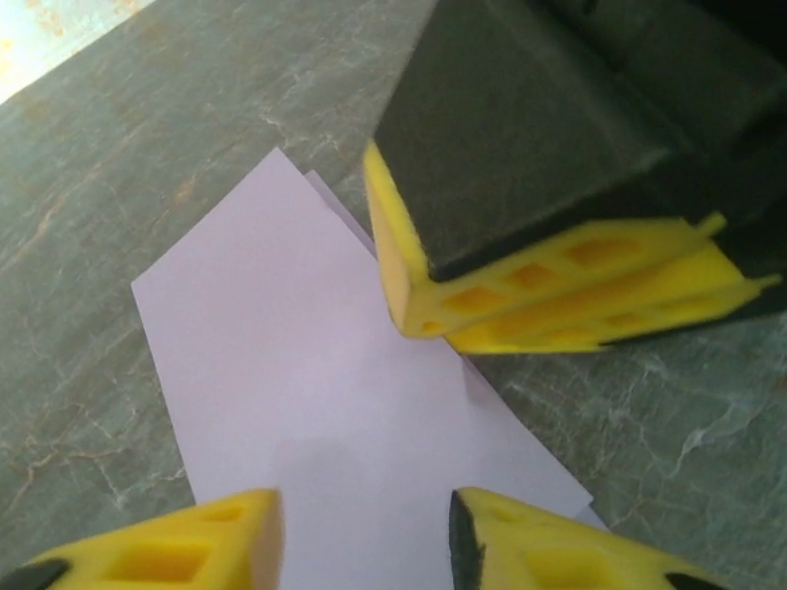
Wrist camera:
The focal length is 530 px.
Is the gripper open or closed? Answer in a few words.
It is open.

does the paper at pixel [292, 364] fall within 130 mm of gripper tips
yes

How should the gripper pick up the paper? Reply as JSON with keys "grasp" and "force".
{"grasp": "pinch an edge or corner", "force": "gentle"}

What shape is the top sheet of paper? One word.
Rectangular

